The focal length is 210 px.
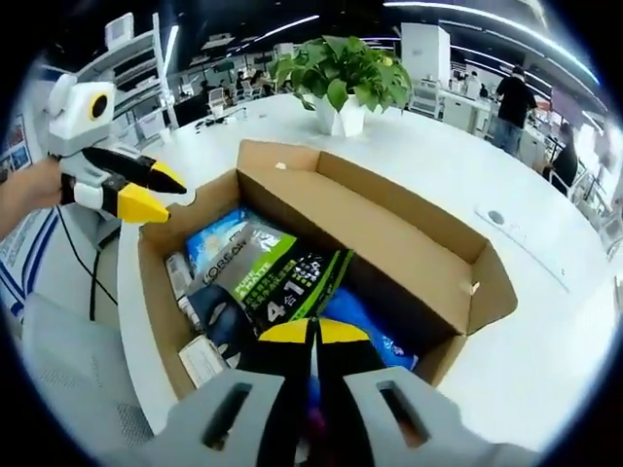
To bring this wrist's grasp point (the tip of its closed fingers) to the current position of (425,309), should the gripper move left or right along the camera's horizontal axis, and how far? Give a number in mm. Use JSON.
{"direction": "right", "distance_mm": 60}

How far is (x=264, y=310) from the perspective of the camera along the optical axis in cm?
14.2

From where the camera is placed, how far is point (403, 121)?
2.186ft

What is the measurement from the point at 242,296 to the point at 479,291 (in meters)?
0.20

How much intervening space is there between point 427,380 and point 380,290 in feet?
0.24

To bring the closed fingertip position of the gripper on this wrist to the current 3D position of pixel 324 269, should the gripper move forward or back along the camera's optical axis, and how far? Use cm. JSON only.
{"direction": "forward", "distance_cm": 2.1}

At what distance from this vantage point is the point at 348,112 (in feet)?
1.56

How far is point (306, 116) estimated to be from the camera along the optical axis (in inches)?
29.02

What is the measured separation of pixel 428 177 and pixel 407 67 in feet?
17.54

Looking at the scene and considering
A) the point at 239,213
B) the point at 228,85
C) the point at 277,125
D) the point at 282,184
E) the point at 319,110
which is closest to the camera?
the point at 282,184

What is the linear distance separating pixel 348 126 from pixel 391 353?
54.5 centimetres

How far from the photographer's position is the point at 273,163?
287 mm

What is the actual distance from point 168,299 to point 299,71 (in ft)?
1.72

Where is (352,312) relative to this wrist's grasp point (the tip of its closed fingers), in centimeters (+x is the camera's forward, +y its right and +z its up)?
(1.0, 1.8, -0.5)

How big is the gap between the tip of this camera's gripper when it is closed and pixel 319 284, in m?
0.02

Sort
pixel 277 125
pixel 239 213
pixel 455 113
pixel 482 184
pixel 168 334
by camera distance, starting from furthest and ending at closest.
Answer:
1. pixel 455 113
2. pixel 277 125
3. pixel 482 184
4. pixel 239 213
5. pixel 168 334

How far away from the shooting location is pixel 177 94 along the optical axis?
3.93 m

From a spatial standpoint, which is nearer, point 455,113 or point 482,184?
point 482,184

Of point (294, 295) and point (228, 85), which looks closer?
point (294, 295)

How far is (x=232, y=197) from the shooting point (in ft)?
0.85

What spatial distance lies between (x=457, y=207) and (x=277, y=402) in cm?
37.4

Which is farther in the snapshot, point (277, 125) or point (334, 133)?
point (277, 125)

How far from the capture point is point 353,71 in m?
0.37

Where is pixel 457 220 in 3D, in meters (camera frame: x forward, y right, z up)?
(0.203, 0.175, 0.011)

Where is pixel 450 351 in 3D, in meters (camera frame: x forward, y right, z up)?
(0.082, 0.079, -0.070)

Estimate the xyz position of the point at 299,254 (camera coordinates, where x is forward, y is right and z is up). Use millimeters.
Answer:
(165, -10, -20)

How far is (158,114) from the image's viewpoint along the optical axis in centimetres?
131.2
